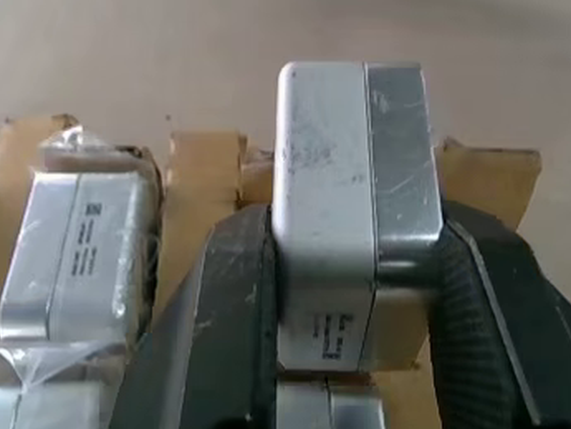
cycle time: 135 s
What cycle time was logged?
The logged cycle time was 135 s.
How far is the point at 484,176 from where the picture was taken?
approximately 14.4 cm
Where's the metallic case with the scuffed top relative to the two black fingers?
It's between the two black fingers.
Is the point at 22,115 nearer the camera than the point at 340,149, or is it the reverse?
the point at 340,149
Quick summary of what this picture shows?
Two black gripper fingers hold a silvery rectangular case above brown cardboard, with similar cases and clear plastic wrap nearby.
what is distance of the point at 138,168 to the camera
approximately 14.3 cm
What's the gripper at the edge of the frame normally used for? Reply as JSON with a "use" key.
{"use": "grasping and holding objects"}
